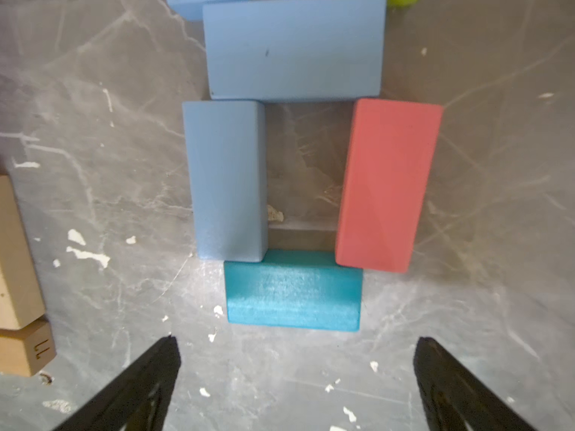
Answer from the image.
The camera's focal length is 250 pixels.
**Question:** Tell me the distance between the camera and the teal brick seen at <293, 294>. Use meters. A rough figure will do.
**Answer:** Roughly 0.11 m

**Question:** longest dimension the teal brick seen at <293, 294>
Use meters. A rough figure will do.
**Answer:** Roughly 0.06 m

